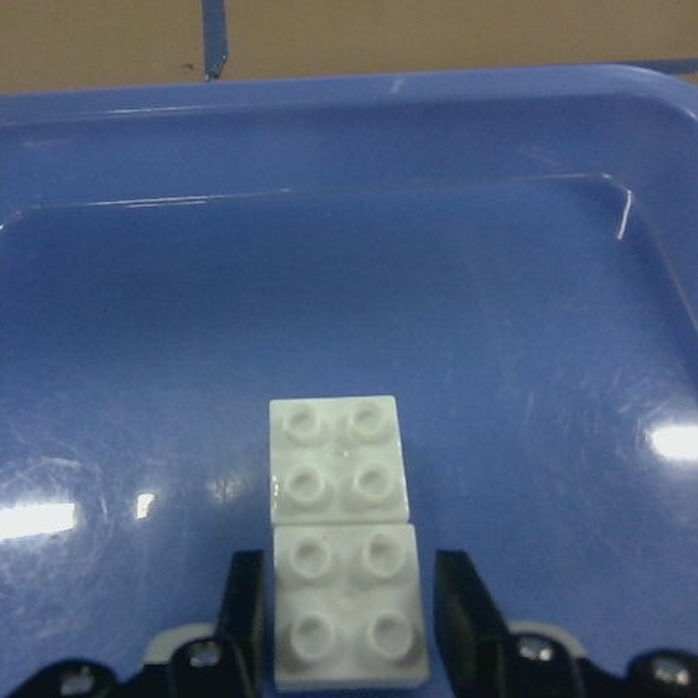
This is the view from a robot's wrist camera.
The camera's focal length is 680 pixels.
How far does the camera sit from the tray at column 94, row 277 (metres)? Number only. 0.217
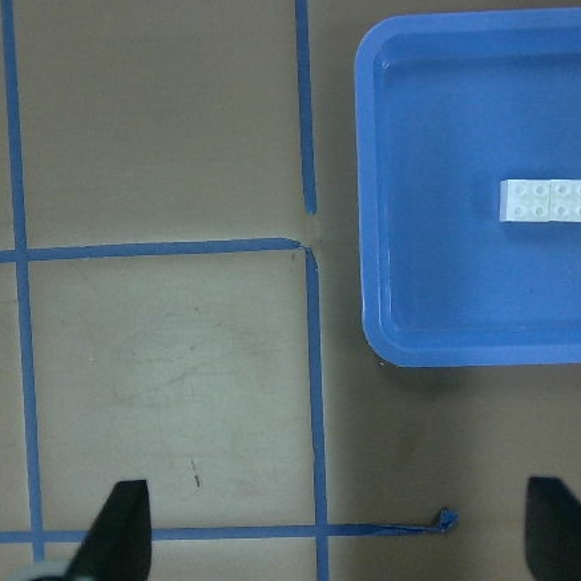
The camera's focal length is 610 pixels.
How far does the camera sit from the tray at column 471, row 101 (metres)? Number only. 0.492
